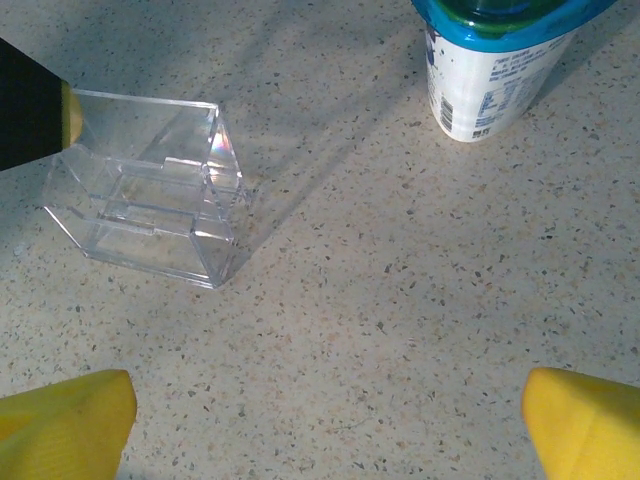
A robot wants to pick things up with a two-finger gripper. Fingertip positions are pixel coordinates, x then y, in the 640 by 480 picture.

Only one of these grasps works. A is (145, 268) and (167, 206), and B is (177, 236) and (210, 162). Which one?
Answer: A

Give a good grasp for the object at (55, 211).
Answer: [[117, 252], [141, 212]]

